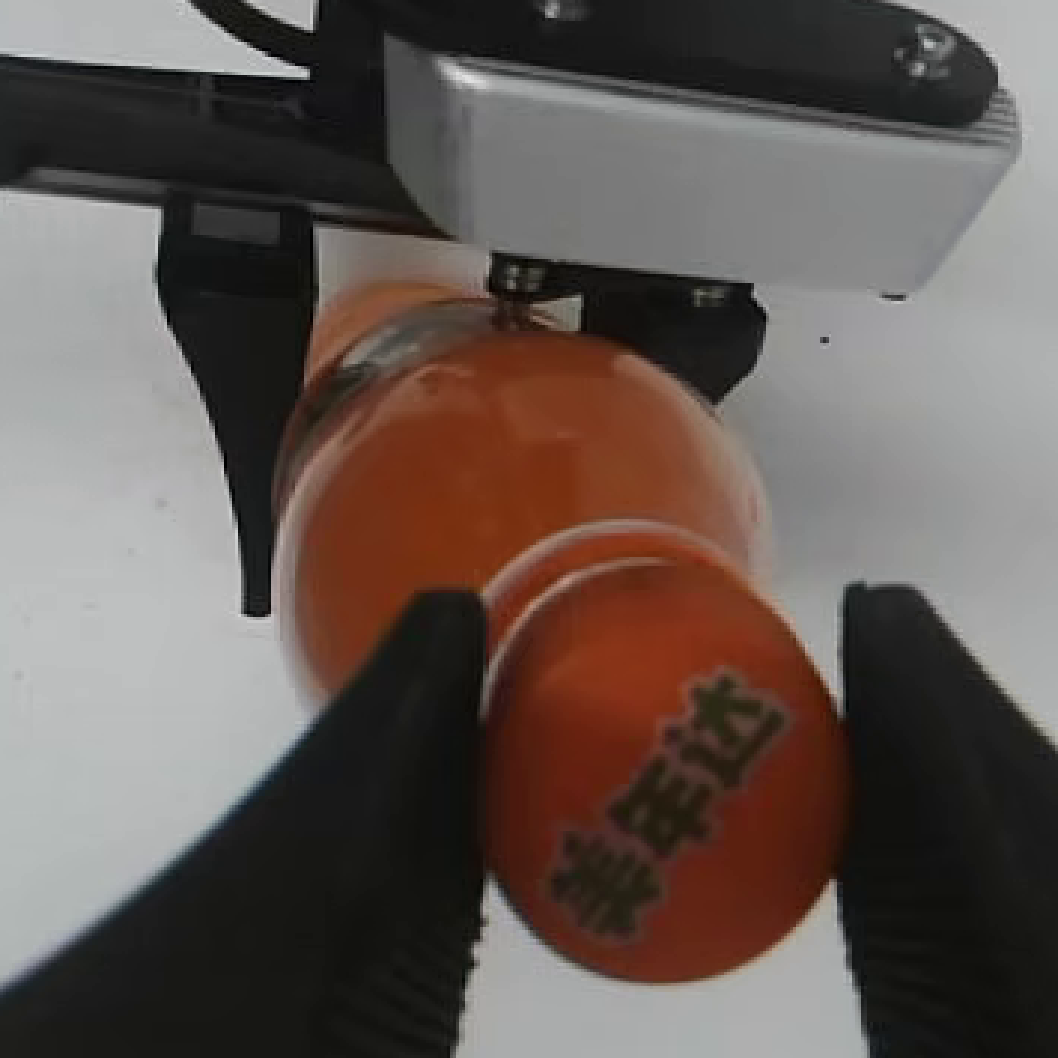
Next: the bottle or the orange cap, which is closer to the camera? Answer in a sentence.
In this photo, of the bottle and the orange cap, the one closer to the camera is the orange cap.

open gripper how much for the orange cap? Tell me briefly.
The estimated width of the orange cap is 0.027 m.

